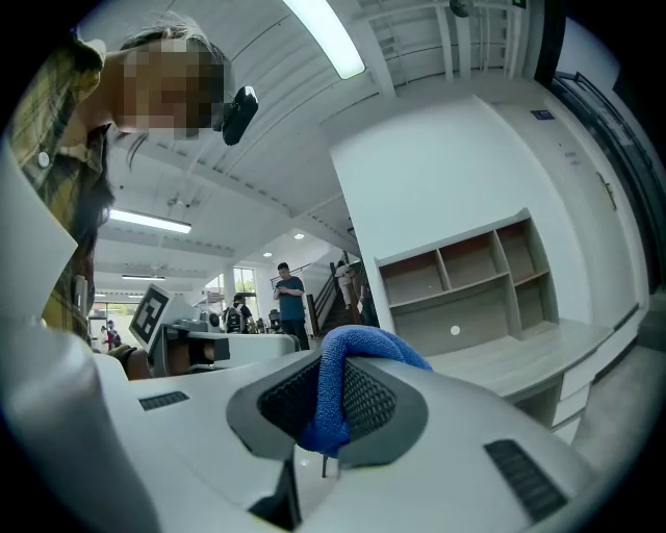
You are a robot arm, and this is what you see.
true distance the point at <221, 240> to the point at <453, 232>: 3594 mm
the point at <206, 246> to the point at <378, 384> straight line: 3769 mm
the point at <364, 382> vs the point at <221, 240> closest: the point at <364, 382>
